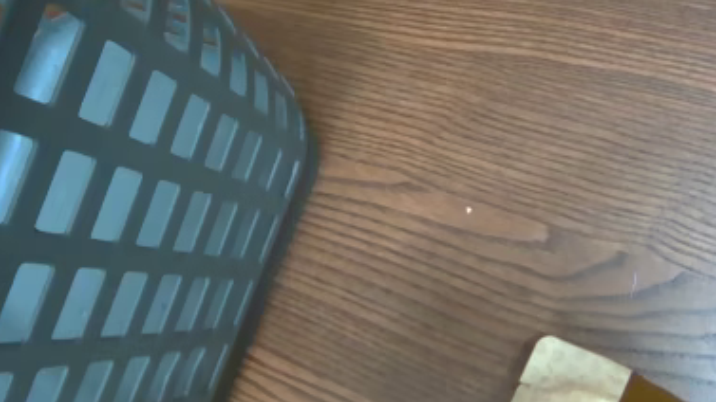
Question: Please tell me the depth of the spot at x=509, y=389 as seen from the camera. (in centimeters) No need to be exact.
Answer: About 31 centimeters

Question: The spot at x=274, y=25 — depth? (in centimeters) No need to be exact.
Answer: About 41 centimeters

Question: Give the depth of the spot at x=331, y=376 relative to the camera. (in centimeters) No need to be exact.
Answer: About 35 centimeters

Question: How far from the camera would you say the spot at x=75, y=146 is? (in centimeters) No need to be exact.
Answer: About 19 centimeters

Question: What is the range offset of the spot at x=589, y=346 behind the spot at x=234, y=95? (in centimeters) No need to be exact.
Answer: About 4 centimeters

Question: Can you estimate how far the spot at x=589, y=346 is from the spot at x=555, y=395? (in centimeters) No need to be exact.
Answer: About 4 centimeters

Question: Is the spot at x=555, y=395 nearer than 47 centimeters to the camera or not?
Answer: Yes

